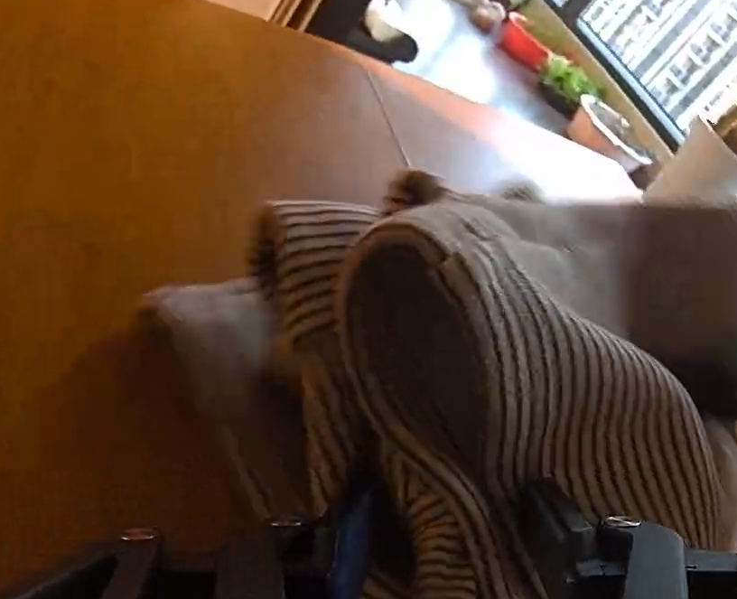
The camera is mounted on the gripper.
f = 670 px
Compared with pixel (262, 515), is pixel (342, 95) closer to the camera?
no
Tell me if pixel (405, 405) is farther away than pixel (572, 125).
no
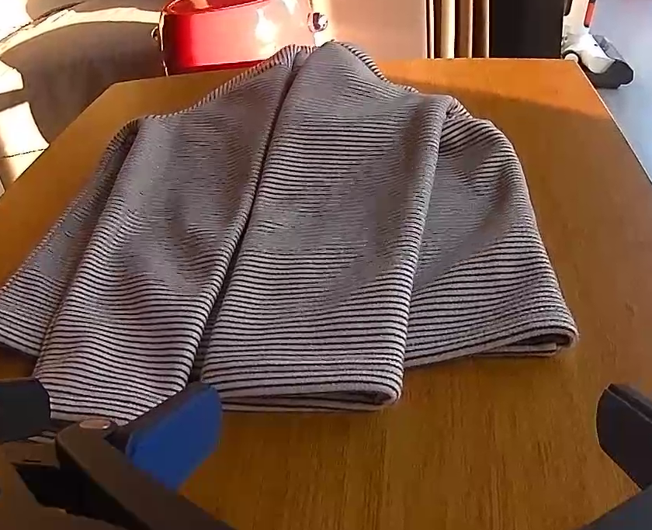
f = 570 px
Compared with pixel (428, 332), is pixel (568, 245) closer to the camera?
no
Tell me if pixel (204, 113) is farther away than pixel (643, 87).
no
